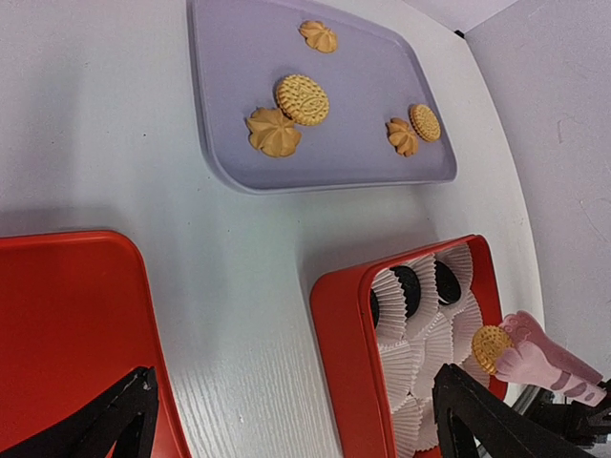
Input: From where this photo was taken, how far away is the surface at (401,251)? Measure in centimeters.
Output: 29.7
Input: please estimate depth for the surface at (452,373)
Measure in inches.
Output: 3.3
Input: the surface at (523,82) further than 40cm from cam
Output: Yes.
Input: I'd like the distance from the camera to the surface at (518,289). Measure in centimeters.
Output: 43.6
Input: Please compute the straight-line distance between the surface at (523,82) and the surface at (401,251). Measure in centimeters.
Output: 53.2
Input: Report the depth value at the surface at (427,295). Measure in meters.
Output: 0.273
